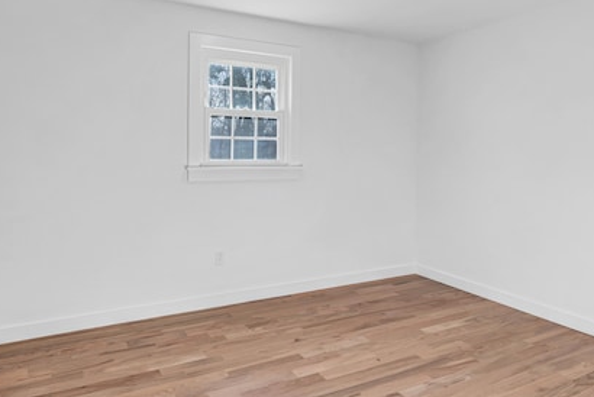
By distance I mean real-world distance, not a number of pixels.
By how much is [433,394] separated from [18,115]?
3077 mm

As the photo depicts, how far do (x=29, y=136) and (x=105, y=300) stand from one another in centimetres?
129

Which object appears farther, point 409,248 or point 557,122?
point 409,248

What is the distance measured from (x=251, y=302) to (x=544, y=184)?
255 cm

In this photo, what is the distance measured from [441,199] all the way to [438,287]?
865 mm

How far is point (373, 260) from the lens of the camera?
4.66 m

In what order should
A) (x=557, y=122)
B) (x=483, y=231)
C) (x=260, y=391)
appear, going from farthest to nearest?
(x=483, y=231) > (x=557, y=122) > (x=260, y=391)

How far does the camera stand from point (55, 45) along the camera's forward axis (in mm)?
2932

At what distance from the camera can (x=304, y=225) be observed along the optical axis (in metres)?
4.18

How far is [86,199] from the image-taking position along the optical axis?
123 inches

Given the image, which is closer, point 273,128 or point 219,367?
point 219,367

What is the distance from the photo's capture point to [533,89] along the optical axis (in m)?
3.73

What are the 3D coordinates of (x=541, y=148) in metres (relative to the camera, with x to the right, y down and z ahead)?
(1.91, -0.40, 3.72)

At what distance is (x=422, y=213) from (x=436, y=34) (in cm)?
179

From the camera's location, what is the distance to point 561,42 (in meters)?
3.52

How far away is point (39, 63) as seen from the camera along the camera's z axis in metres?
2.88

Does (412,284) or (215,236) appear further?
(412,284)

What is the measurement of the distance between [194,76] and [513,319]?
3151mm

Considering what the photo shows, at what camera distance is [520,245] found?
3.92 metres

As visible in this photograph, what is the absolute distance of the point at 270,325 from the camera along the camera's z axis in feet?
11.1

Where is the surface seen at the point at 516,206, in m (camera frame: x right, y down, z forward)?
(1.82, 0.06, 3.94)

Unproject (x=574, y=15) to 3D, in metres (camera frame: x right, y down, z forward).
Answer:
(2.00, -1.34, 3.43)

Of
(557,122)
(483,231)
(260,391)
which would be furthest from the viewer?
(483,231)
